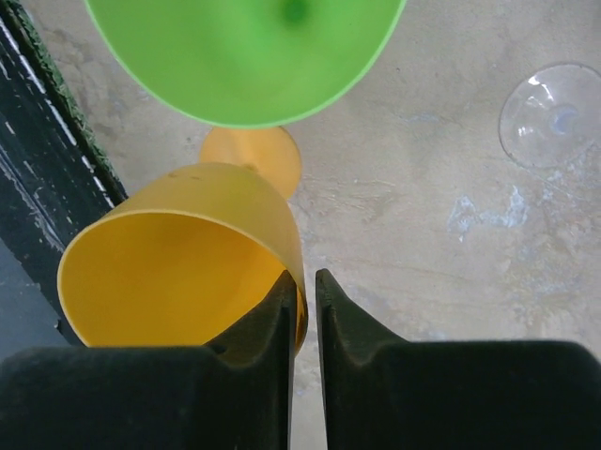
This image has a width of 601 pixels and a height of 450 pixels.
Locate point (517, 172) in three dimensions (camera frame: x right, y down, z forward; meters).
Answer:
(0.151, -0.041, 0.261)

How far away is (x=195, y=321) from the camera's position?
6.73 inches

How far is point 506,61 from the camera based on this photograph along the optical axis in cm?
23.2

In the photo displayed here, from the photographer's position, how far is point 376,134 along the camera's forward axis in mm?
260

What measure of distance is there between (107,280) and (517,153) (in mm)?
263

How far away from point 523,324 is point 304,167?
23.2 cm

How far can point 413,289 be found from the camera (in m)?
0.31

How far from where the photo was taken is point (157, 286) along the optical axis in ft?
0.55

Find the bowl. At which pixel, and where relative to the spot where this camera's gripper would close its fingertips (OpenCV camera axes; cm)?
[178,267], offset (-6.1, 0.3, 2.9)

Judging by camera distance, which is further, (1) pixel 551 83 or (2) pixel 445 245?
(2) pixel 445 245

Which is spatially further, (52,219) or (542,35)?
(52,219)

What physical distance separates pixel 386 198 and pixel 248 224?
177mm

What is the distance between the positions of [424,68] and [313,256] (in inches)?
6.32

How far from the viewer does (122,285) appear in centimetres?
15.4

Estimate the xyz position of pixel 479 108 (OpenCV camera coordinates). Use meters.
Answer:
(0.116, -0.082, 0.246)

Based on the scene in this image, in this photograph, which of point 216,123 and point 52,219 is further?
point 52,219

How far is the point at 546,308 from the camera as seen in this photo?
30.6 centimetres

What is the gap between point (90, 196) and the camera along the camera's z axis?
29.8cm
